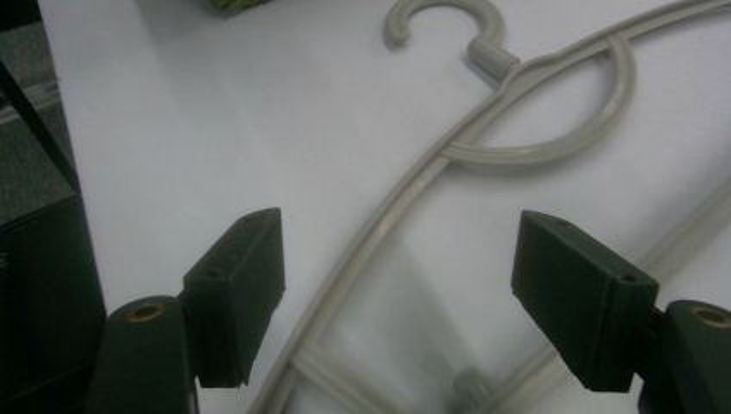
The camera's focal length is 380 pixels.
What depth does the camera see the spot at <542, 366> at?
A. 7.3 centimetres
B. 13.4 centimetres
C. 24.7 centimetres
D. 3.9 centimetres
B
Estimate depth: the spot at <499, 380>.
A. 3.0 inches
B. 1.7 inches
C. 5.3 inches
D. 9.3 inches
C
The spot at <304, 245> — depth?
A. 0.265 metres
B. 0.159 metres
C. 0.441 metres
B
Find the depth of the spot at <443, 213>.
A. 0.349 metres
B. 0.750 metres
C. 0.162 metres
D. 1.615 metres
C
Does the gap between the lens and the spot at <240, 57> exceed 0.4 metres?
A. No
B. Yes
A
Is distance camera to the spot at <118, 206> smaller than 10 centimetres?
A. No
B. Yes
A
